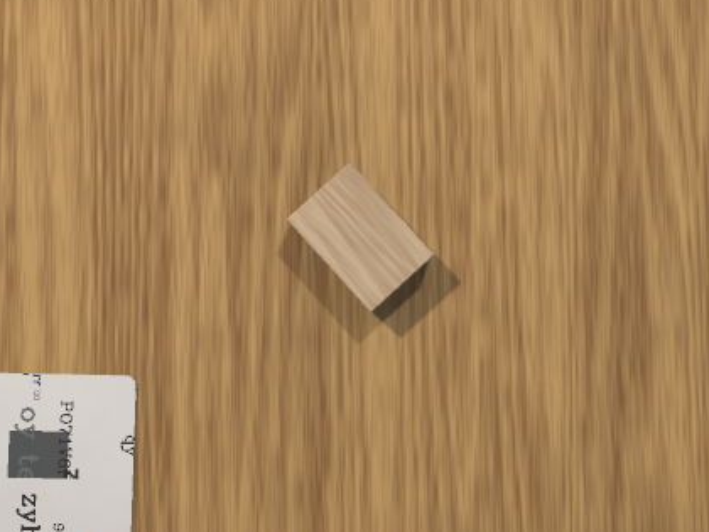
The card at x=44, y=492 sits 25.8 centimetres from the camera.
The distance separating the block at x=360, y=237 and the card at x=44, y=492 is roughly 12.6 centimetres.
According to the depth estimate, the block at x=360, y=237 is 24.6 centimetres from the camera.
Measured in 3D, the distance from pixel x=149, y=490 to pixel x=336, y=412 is 6.3 centimetres.
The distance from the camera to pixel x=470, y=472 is 25.8 centimetres.
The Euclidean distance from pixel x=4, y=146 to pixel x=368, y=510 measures 16.3 centimetres.
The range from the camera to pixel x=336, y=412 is 25.9 centimetres.
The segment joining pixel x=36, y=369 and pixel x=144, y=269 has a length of 4.6 centimetres.
